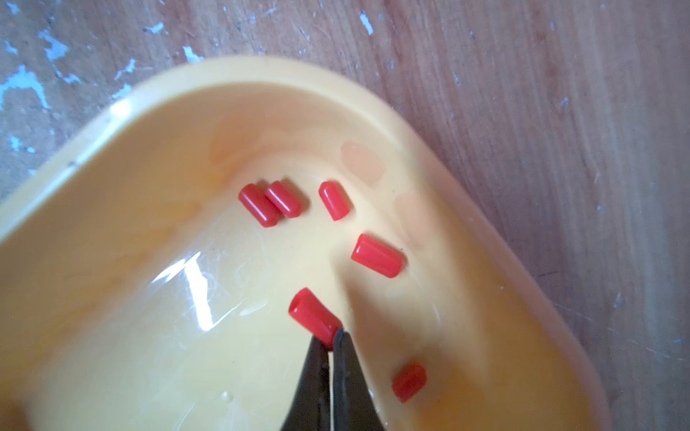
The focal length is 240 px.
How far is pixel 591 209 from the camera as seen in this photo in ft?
0.44

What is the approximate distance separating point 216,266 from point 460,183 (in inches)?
5.10

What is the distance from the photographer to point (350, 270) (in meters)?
0.12

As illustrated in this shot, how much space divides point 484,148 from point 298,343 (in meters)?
0.13

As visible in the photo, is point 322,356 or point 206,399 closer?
point 322,356

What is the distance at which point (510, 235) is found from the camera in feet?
0.43

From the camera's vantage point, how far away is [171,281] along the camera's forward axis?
117 mm

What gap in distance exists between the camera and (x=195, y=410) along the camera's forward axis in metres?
0.12

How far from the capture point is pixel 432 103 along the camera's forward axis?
0.405 feet

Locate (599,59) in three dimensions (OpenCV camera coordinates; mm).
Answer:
(139, -76, 129)

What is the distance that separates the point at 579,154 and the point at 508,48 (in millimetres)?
66

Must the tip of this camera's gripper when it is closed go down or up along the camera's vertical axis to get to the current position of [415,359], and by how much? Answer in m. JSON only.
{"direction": "down", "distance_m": 0.023}

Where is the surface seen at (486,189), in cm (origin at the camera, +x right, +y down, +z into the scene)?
(7.8, -1.1, 12.8)

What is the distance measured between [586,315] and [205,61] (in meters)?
0.24

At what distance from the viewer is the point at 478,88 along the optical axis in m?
0.12

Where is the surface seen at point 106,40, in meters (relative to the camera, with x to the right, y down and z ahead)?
(-0.107, -0.074, 0.112)

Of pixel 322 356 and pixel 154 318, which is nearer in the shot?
pixel 322 356

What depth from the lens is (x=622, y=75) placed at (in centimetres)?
13.0

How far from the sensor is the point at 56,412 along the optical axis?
112 mm

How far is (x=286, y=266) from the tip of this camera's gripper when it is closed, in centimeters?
4.5

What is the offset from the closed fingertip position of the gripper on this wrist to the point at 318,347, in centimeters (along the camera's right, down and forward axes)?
(-0.8, -0.7, -1.2)

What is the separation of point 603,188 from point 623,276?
4.9 cm

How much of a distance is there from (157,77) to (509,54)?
17.5cm

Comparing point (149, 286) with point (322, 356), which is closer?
point (322, 356)

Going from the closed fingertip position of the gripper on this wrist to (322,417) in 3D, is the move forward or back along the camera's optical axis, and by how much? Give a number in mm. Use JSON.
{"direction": "back", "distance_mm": 31}
